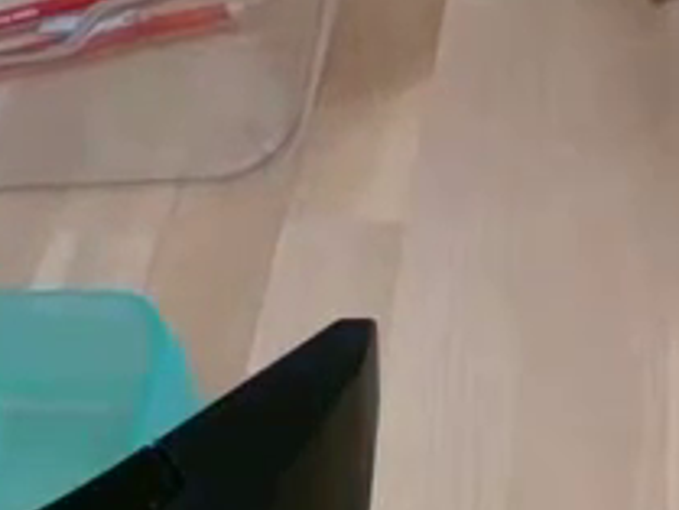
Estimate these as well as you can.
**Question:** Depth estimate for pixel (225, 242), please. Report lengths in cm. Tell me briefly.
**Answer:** The depth of pixel (225, 242) is 40.4 centimetres.

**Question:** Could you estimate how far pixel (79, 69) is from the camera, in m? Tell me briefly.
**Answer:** The range from the camera to pixel (79, 69) is 0.433 metres.

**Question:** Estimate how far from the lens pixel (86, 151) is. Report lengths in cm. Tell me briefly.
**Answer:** From the viewpoint of this photo, pixel (86, 151) is 43.8 centimetres away.

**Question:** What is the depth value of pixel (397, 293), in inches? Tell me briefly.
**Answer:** Along the camera's viewing axis, pixel (397, 293) is 14.6 inches out.

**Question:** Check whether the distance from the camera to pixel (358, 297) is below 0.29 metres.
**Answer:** nope

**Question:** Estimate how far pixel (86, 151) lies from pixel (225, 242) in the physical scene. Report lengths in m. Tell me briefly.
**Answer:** The actual distance between pixel (225, 242) and pixel (86, 151) is close to 0.078 metres.

